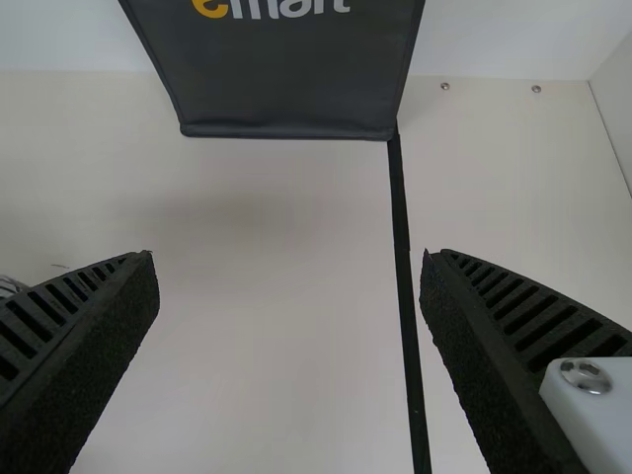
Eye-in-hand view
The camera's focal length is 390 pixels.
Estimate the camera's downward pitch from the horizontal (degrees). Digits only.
65
